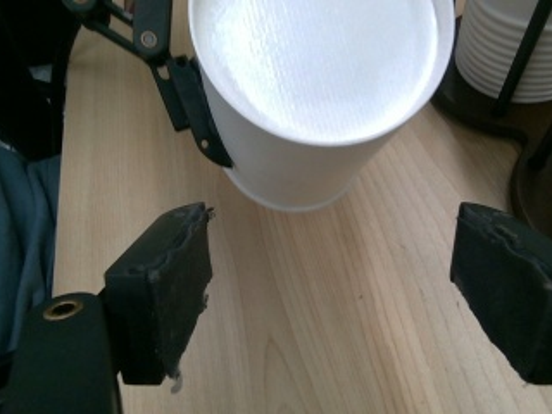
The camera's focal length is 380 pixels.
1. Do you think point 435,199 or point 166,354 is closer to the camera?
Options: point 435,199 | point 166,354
point 166,354
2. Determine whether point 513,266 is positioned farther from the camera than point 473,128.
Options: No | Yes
No
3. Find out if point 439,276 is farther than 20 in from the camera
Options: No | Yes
No
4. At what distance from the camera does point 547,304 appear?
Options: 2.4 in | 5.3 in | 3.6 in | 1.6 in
2.4 in
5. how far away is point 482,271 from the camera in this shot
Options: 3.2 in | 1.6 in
3.2 in
